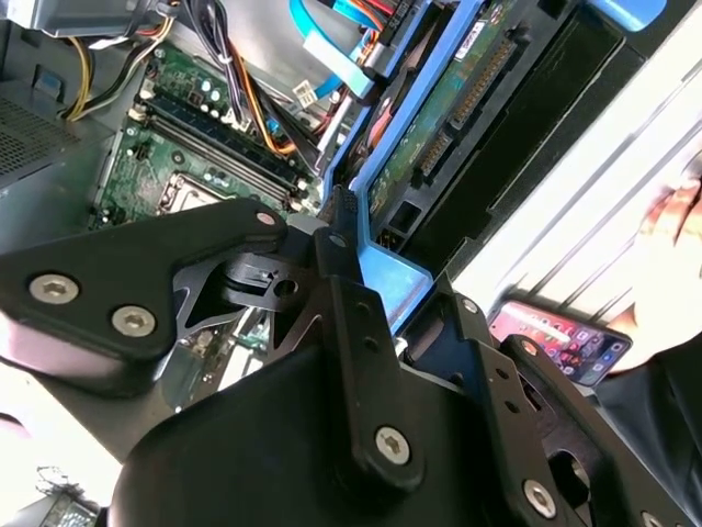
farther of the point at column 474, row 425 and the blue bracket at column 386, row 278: blue bracket at column 386, row 278
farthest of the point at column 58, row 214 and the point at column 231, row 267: point at column 58, row 214
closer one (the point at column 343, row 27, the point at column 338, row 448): point at column 338, row 448
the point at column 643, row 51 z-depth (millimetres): 187
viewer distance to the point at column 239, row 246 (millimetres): 98
